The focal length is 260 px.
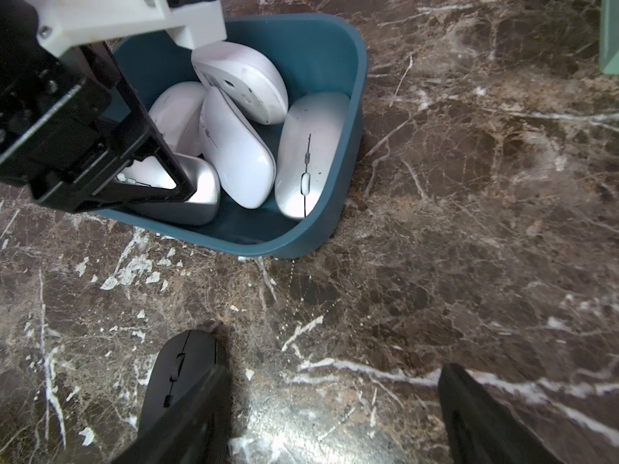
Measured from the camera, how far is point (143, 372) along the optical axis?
226mm

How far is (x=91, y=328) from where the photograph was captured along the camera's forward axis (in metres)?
0.257

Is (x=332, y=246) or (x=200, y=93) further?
(x=200, y=93)

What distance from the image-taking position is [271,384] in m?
0.189

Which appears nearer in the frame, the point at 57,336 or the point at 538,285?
the point at 538,285

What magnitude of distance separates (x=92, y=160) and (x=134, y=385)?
0.174 metres

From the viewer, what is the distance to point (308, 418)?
0.175m

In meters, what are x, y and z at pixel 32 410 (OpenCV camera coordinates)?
(-0.246, 0.149, 0.253)

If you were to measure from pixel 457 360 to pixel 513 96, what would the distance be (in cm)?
18.6

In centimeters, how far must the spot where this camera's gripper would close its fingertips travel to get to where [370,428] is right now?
9.8

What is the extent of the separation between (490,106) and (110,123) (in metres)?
0.259

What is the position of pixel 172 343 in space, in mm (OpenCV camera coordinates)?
(-102, 78, 205)

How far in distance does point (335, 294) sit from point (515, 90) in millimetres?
201

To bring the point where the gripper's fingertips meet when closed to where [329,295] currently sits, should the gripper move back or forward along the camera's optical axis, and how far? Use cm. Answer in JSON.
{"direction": "forward", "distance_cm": 9.8}

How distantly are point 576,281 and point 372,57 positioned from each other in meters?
0.228

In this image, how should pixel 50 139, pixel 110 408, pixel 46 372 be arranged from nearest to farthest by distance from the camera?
pixel 50 139 → pixel 110 408 → pixel 46 372

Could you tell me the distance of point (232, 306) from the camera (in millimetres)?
216

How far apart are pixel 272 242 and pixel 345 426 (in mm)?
122

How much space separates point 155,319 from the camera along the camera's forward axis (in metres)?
0.237

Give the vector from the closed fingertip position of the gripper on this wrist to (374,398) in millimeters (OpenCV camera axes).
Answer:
(34, 50, 71)

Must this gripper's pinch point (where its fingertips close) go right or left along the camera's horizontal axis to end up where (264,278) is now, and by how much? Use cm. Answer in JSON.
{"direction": "left", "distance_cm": 4.4}

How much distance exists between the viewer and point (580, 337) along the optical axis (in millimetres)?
138

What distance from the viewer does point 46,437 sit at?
0.787 ft

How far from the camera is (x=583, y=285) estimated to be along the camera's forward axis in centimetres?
14.3

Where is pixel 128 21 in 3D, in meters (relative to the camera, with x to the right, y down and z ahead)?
(-0.092, -0.100, 0.142)

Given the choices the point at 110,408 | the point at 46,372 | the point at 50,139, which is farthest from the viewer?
the point at 46,372
